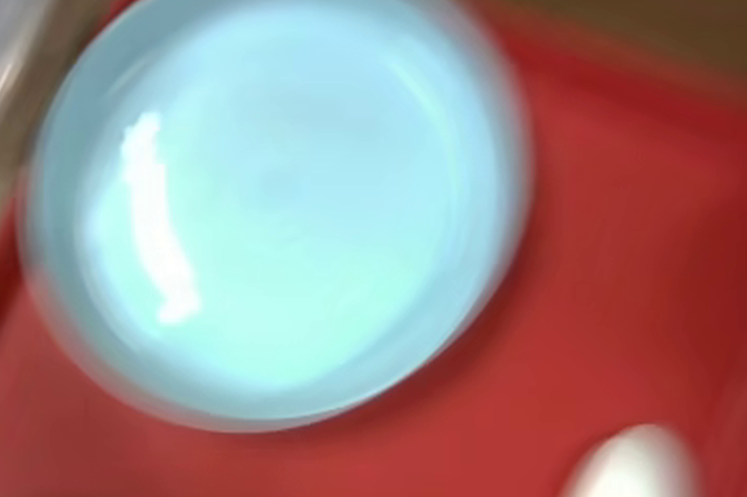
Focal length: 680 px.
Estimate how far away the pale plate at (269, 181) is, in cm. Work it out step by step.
Physical span ≈ 18.5 cm
Edge pixels: (132, 8), (414, 371)
Span in the image = √((414 − 132)² + (371 − 8)²) = 460 px
Depth = focal length × physical span ÷ span in the image = 680 × 18.5 ÷ 460 = 27.3 cm
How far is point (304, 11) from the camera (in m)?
0.28
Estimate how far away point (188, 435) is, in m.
0.26
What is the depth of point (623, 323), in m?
0.25
